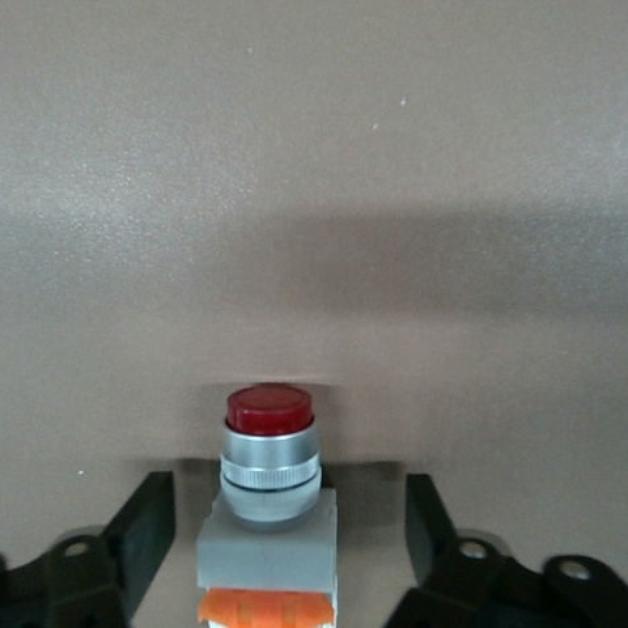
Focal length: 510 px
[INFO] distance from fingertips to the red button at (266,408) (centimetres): 4.9
